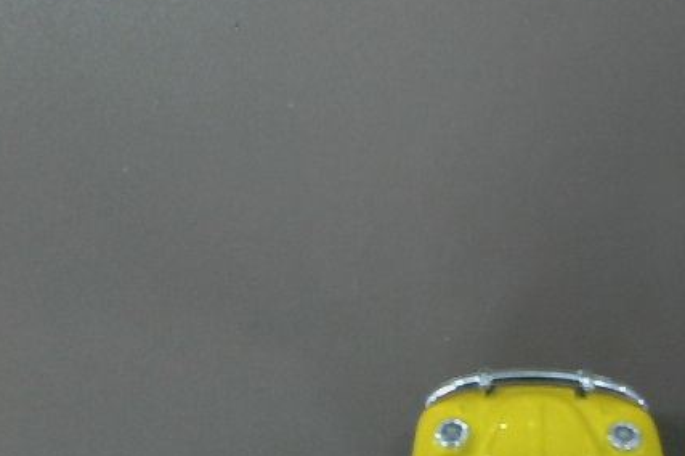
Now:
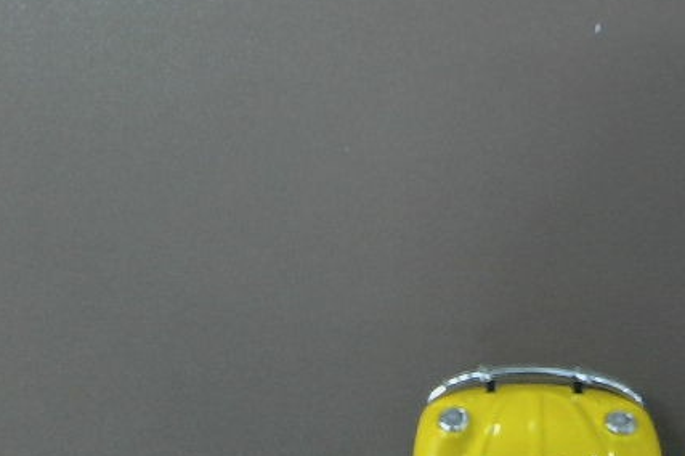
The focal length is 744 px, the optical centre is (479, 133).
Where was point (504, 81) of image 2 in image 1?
[621, 281]
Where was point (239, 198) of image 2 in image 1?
[358, 386]
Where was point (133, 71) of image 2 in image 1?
[254, 251]
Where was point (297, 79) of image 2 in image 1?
[417, 268]
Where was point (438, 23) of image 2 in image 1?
[558, 218]
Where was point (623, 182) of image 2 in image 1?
out of view
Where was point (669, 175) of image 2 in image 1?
out of view
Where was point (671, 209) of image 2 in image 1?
out of view
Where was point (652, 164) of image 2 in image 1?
out of view
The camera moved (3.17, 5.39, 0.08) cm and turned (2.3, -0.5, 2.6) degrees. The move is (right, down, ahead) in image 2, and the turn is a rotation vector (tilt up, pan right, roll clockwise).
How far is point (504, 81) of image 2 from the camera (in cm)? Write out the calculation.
Same point in image 1: (621, 281)
Lens distortion: small
With the camera's turn undone = (621, 281) rotated by (-2.3, 0.5, -2.6) degrees = (636, 306)
Parallax in y = 306 - 81 = 225 px
Pixels from centre = 306 - 133 = 173 px
Depth = (focal length * move down - pixels from centre * move ahead) / parallax = (744 * 5.39 - 173 * 0.08) / 225 = (4010.16 - 13.84) / 225 = 3996.32 / 225 = 17.8 cm
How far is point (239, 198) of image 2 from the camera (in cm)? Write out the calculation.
Same point in image 1: (358, 386)
Lens distortion: small
With the camera's turn undone = (358, 386) rotated by (-2.3, 0.5, -2.6) degrees = (375, 425)
Parallax in y = 425 - 198 = 227 px
Pixels from centre = 425 - 133 = 292 px
Depth = (focal length * move down - pixels from centre * move ahead) / parallax = (744 * 5.39 - 292 * 0.08) / 227 = (4010.16 - 23.36) / 227 = 3986.8 / 227 = 17.6 cm
